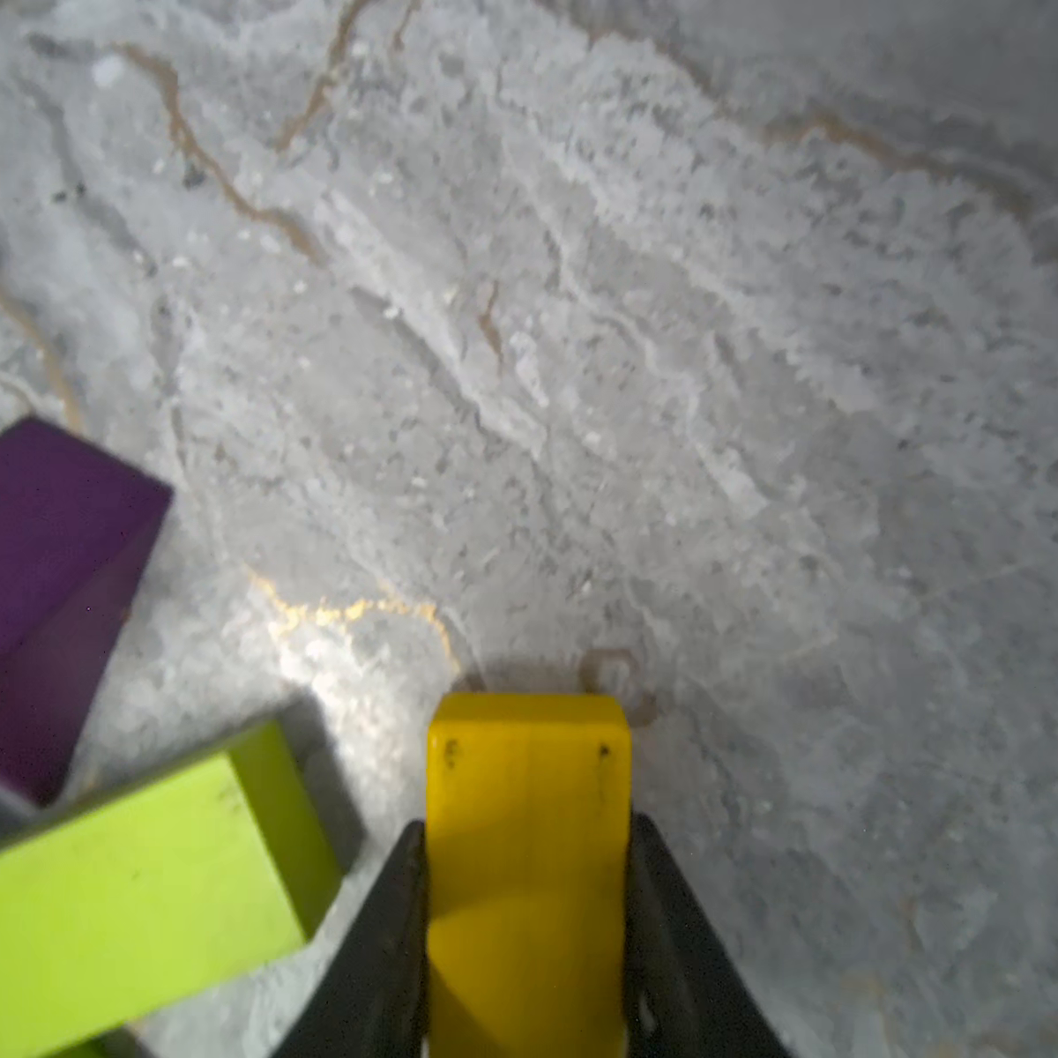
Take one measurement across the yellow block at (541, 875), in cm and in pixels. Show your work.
Actual span ≈ 2.8 cm
Endpoints: (428, 875), (626, 875)
Span in the image = 626 - 428 = 198 px
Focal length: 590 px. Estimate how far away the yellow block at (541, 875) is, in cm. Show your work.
Depth = focal length * actual span / span in the image = 590 * 2.8 / 198 = 8.3 cm
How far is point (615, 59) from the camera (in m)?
0.091
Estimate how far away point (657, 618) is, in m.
0.095
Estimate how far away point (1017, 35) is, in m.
0.089
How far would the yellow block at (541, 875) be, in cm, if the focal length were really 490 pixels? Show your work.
Depth = focal length * actual span / span in the image = 490 * 2.8 / 198 = 6.9 cm
